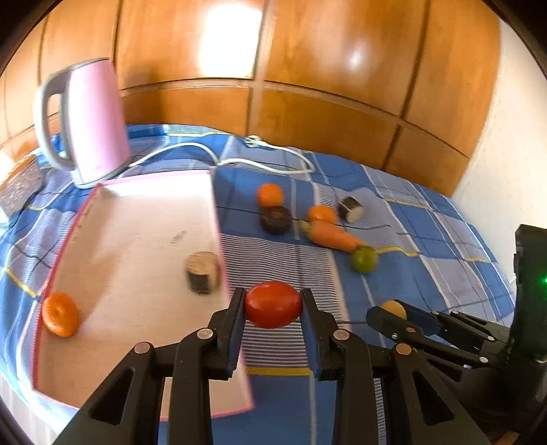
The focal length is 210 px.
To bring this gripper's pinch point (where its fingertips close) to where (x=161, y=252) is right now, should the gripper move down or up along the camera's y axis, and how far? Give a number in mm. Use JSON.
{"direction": "up", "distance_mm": 20}

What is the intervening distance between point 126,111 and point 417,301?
0.710 metres

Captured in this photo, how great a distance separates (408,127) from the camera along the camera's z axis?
1.401ft

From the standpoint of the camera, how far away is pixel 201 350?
69mm

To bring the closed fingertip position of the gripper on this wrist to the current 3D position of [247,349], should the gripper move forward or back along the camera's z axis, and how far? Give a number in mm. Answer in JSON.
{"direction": "forward", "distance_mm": 22}

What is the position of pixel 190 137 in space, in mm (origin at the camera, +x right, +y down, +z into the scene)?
(-191, -237, 429)

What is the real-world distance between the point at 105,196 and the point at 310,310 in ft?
1.077

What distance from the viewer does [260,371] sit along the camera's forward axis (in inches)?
5.51

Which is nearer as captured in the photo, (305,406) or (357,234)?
(305,406)

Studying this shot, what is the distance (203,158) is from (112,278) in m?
0.299

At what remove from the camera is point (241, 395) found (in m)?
0.121

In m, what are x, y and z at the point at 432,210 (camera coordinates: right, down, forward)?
(0.399, -0.069, 0.407)

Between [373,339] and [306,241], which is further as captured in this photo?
[306,241]

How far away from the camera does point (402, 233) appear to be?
1.015 ft

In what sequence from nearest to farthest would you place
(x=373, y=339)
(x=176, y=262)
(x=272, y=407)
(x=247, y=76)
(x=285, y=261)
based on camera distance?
(x=272, y=407) < (x=373, y=339) < (x=176, y=262) < (x=285, y=261) < (x=247, y=76)

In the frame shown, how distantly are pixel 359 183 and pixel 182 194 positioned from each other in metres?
0.323

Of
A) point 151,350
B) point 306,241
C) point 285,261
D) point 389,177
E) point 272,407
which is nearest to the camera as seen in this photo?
point 151,350

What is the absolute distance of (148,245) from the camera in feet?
0.677

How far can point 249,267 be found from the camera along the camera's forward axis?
0.216 metres

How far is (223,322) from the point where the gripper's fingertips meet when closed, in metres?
0.049

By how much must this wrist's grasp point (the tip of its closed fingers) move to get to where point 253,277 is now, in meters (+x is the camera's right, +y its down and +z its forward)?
(-0.018, 0.003, 0.076)

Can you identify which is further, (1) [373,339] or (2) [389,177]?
(2) [389,177]

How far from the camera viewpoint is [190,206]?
0.867ft

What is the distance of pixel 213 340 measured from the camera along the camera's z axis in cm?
7.5

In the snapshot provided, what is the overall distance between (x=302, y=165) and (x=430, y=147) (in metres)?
0.438

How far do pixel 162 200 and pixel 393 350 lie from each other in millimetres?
301

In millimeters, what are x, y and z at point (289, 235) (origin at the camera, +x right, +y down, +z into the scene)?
(23, -4, 266)
